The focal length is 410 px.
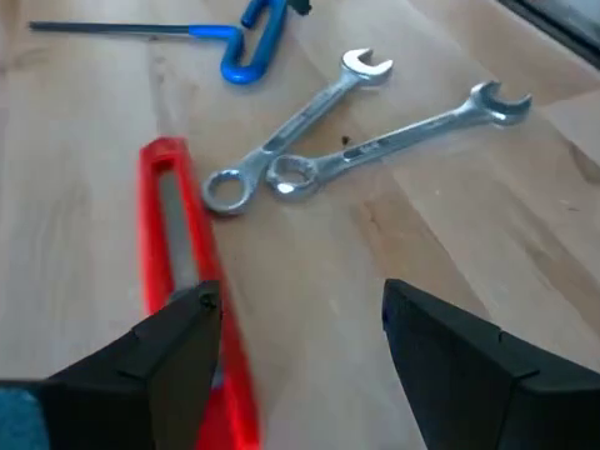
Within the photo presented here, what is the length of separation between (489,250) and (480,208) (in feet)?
0.07

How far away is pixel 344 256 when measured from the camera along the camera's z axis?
16.3cm

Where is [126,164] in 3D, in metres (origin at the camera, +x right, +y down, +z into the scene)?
(-0.086, -0.030, 0.195)

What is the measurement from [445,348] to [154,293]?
0.358 feet

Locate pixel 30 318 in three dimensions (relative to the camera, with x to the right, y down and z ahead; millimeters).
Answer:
(-103, 36, 146)

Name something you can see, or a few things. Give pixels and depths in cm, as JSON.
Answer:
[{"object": "L-shaped key", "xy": [139, 29], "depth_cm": 26.8}]

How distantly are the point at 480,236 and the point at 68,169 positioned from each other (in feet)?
0.63

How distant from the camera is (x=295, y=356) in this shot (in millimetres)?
139

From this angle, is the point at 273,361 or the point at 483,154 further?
the point at 483,154

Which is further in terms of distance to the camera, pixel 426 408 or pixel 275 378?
pixel 275 378

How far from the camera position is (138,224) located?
0.565 ft

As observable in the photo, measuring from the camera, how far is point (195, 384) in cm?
7.9

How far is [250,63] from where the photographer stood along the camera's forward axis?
234mm

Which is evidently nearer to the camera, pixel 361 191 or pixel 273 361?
pixel 273 361

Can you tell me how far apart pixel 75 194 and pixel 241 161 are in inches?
3.16

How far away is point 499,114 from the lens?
20.8 centimetres

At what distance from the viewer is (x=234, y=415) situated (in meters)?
0.12

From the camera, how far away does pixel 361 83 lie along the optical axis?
22.7 centimetres
